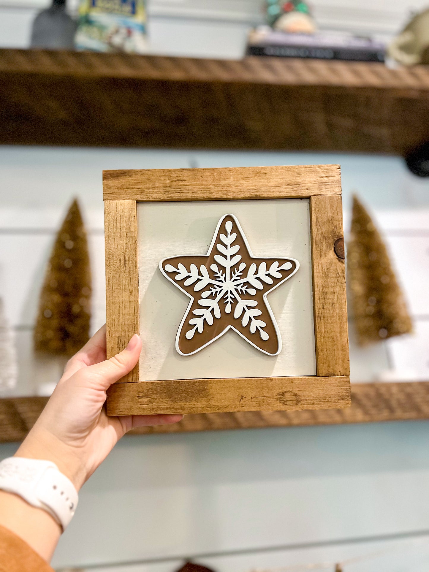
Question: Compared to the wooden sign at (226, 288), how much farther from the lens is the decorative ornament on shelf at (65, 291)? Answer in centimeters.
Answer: 19 cm

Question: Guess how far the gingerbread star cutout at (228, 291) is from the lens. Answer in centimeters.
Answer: 48 cm

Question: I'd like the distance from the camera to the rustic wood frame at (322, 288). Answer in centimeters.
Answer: 47 cm

